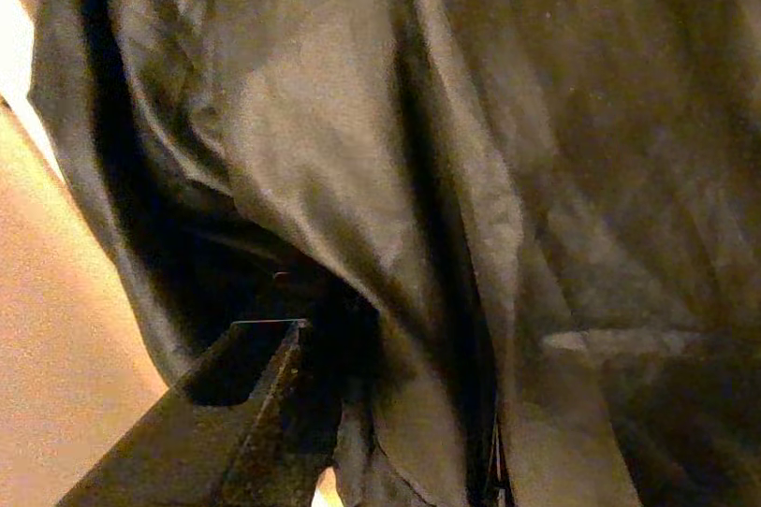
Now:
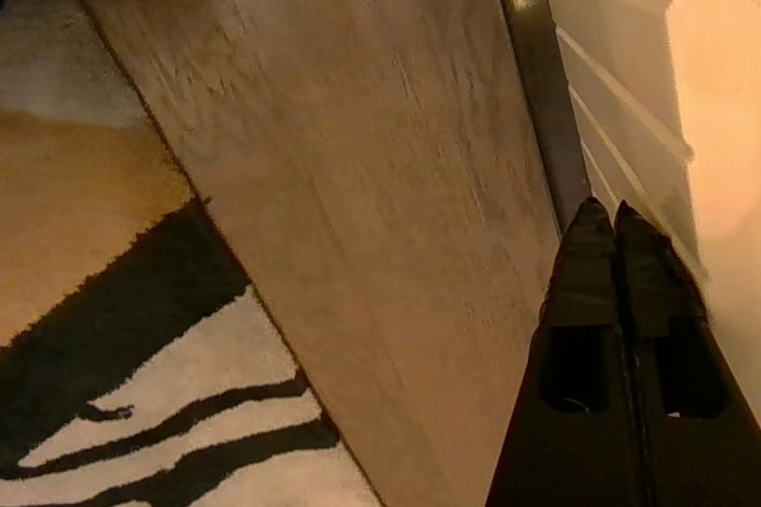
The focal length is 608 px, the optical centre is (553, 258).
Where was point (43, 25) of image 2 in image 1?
out of view
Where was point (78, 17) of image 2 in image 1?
out of view
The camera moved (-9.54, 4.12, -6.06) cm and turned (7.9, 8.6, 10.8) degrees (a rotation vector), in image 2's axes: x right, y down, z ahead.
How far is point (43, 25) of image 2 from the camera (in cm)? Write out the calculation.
In image 1: out of view, so can't triangulate
Estimated depth ~ 41.1 cm
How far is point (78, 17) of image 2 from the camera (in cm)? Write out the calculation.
In image 1: out of view, so can't triangulate
Estimated depth ~ 41.2 cm
